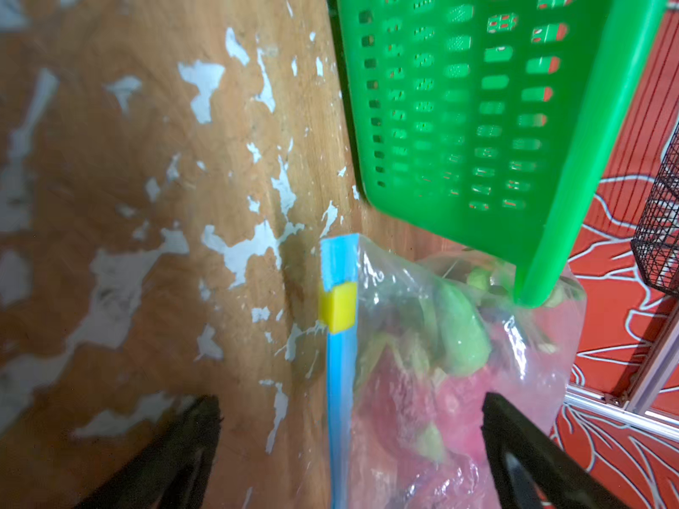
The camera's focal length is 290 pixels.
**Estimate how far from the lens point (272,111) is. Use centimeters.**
Close to 10.3 cm.

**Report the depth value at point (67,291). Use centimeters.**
Somewhere near 6.3 cm.

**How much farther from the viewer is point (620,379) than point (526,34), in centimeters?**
Looks like 54.6 cm.

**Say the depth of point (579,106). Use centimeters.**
About 8.4 cm.

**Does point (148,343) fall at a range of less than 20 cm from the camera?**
yes

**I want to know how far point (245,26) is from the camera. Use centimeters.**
8.8 cm.

